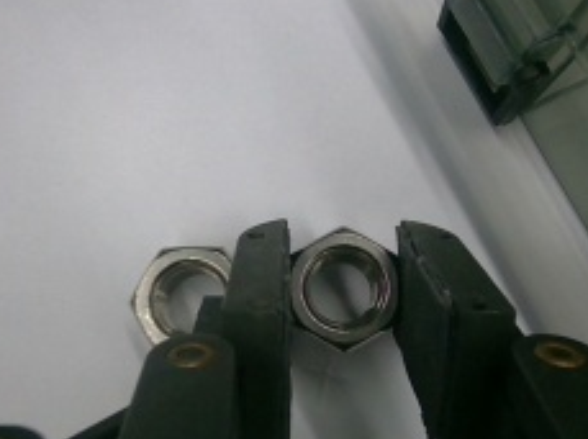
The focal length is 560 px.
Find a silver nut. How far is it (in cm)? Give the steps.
Location: (345, 247)
Edges: (319, 240), (369, 338)
Size in pixels = √((369 − 319)² + (338 − 240)²) = 110 px
Real size ≈ 1.8 cm
Depth = focal length × real size / size in pixels = 560 × 1.8 / 110 = 9.2 cm
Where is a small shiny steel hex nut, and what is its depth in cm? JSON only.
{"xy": [183, 263], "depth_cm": 9.5}
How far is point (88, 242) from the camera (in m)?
0.121
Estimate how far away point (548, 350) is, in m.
0.069
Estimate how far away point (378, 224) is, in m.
0.121
